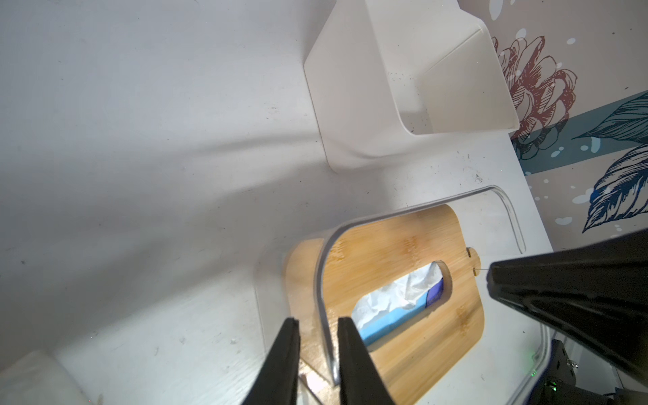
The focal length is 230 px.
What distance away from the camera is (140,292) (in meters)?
0.14

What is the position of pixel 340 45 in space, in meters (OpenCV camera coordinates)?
(0.017, -0.116, 0.185)

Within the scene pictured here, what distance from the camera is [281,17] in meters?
0.24

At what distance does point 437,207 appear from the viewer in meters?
0.18

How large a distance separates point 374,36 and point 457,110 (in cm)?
21.5

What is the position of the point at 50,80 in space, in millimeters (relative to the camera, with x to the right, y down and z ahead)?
(-166, -68, 140)

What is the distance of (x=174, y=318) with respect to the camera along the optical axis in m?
0.15

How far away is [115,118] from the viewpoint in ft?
0.50

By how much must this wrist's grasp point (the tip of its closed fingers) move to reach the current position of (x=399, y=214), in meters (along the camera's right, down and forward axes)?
(0.056, -0.039, 0.066)

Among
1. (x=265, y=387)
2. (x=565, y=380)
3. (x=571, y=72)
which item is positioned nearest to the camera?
(x=265, y=387)

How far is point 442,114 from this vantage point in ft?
1.07

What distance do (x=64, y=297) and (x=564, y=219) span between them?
0.79 metres

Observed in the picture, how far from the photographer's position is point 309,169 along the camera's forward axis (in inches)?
8.65

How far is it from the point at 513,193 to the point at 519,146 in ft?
0.57

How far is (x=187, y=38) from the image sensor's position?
187 millimetres

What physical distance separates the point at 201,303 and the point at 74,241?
0.08m

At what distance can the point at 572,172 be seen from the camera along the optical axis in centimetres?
47.7

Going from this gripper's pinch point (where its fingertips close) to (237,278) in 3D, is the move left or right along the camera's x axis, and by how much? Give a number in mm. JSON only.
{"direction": "left", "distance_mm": 61}

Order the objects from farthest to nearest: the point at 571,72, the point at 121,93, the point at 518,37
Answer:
the point at 518,37 > the point at 571,72 > the point at 121,93

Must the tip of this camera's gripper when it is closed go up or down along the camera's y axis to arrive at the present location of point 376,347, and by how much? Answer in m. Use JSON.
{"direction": "down", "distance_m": 0.033}

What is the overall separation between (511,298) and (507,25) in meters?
0.64

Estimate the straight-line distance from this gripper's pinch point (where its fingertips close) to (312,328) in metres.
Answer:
0.007

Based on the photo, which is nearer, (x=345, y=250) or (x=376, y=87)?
(x=345, y=250)

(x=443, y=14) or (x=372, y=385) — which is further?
(x=443, y=14)

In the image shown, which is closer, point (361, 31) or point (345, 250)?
point (345, 250)

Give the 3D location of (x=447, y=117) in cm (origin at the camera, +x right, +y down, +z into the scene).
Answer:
(18.0, -10.7, 32.2)
